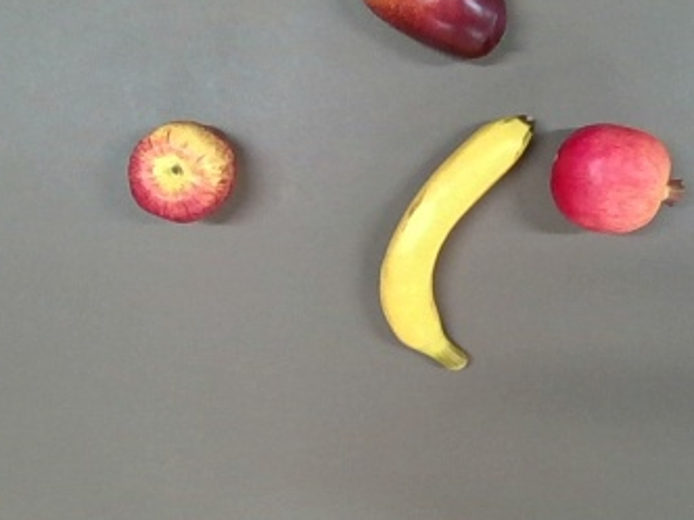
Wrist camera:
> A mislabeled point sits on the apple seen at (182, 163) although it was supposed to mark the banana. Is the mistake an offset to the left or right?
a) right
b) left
b) left
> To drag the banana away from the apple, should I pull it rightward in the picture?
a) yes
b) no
a) yes
